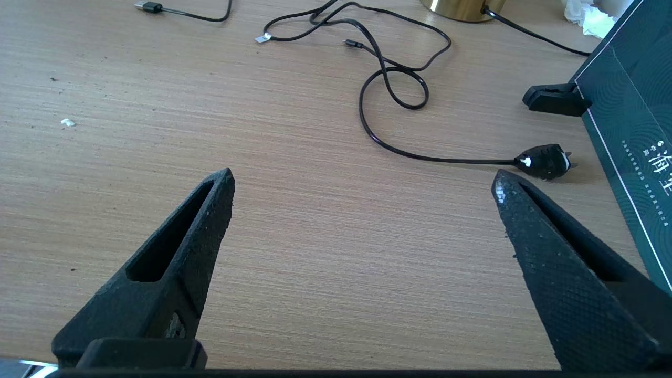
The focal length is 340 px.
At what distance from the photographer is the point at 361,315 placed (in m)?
0.23

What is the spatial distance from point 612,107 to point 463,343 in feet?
0.88

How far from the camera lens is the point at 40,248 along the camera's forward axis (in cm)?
23.6

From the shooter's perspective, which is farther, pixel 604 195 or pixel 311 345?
pixel 604 195

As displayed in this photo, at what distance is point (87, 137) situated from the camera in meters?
0.29

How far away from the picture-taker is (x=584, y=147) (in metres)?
0.33

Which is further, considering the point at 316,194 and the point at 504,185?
the point at 316,194

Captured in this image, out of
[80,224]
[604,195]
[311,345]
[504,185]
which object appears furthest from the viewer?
[604,195]

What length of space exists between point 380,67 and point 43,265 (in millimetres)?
345

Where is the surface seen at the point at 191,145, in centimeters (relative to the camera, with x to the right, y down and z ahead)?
(-12.8, -3.9, 29.6)

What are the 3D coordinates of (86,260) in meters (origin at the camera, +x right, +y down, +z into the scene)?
(-0.176, 0.049, 0.234)

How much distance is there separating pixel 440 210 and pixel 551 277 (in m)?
0.20

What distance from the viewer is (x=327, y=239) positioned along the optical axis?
0.26 m

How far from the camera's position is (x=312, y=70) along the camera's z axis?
1.192ft

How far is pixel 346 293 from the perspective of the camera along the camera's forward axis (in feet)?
0.77

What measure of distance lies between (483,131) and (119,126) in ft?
1.12

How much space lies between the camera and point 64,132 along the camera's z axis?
0.29m

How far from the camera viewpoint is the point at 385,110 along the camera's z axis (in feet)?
1.11

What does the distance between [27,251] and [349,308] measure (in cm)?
22.9

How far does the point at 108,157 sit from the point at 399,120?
263 millimetres

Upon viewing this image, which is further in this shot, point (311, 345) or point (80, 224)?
point (80, 224)

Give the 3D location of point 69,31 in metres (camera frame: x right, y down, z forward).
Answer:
(-0.296, -0.175, 0.368)

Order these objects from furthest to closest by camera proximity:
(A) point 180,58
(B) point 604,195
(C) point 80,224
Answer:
(A) point 180,58
(B) point 604,195
(C) point 80,224
